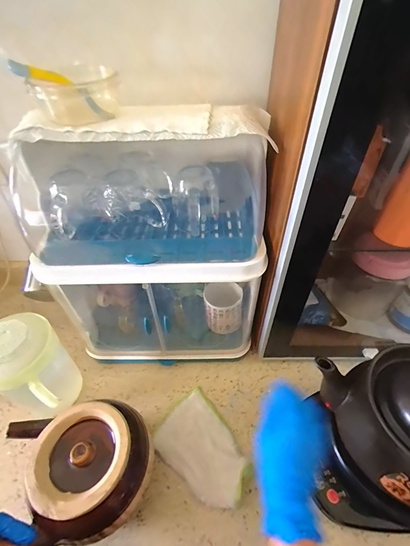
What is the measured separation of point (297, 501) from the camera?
28.5cm

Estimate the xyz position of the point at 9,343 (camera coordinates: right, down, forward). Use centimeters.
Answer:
(-30.3, 10.9, 41.2)

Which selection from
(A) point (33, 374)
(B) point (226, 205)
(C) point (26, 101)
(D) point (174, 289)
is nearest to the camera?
(C) point (26, 101)

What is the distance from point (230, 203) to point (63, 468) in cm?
50.5

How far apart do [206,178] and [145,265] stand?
16.7 centimetres

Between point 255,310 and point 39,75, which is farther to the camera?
point 255,310

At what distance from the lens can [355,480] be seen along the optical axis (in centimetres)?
41.3

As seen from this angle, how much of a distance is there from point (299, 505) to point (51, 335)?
0.418 m

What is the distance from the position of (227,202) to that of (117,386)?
45.0 centimetres

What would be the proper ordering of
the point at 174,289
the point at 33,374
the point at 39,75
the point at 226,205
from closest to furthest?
the point at 39,75, the point at 33,374, the point at 226,205, the point at 174,289

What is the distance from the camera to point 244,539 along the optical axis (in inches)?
16.04

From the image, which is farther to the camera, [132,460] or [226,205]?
[226,205]

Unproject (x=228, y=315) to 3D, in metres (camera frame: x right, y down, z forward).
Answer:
(0.048, 0.087, 0.546)

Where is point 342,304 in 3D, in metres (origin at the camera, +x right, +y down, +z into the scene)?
(0.332, 0.077, 0.651)

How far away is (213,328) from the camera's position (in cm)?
58.6

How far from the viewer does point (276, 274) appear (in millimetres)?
413

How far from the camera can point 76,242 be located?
1.530 ft

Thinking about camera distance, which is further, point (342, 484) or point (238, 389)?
point (238, 389)

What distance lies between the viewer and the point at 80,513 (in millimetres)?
326

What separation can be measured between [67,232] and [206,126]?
0.269m

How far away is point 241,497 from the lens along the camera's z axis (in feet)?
1.441

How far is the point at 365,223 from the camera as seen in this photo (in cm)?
51.1

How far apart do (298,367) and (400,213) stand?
37.5 cm
